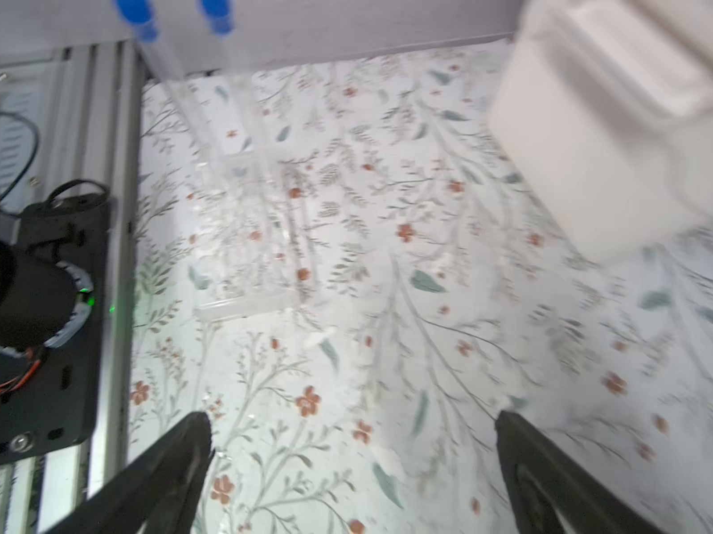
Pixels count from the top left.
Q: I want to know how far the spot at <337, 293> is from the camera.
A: ~26 cm
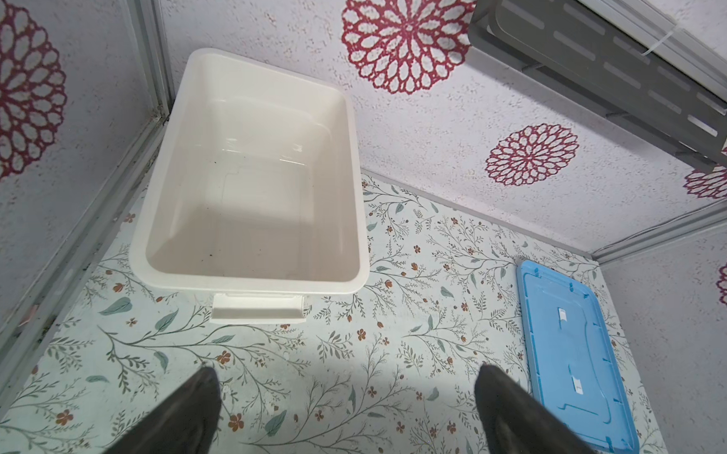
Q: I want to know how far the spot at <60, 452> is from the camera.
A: ~28 cm
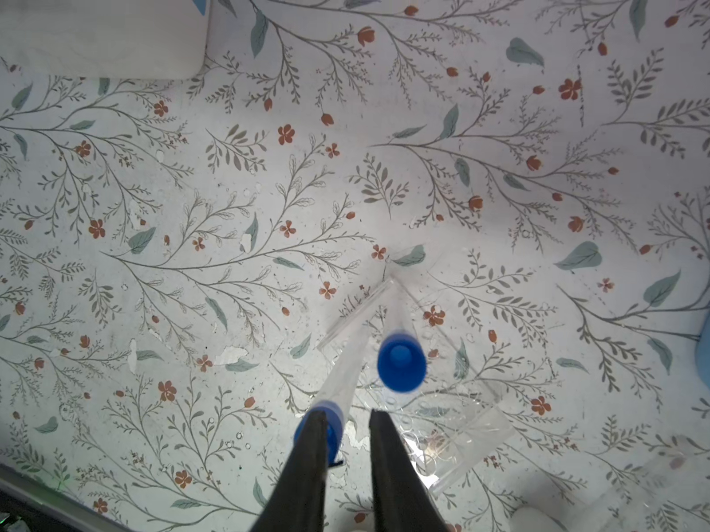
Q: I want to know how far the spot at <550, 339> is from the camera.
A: ~24 cm
